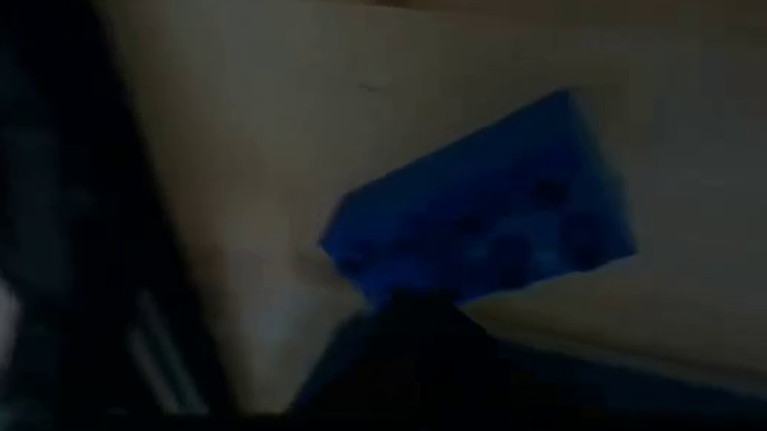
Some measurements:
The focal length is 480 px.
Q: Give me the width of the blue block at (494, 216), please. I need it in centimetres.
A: 3.5 cm
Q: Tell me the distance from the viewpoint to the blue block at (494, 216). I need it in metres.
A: 0.102 m
